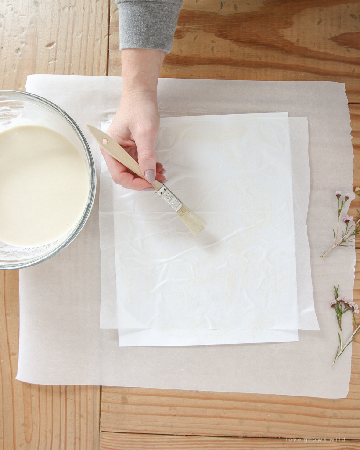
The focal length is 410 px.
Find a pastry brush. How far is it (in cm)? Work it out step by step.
Location: (156, 185)
Opposite edges: (86, 125), (202, 229)
Apparent size = sqrt((202 - 86)^2 + (229 - 125)^2) = 156 px
Actual size ≈ 18.0 cm
Distance = focal length * actual size / apparent size = 410 * 18.0 / 156 = 47.3 cm
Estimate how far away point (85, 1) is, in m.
0.524
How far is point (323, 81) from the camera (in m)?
0.519
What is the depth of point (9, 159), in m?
0.477
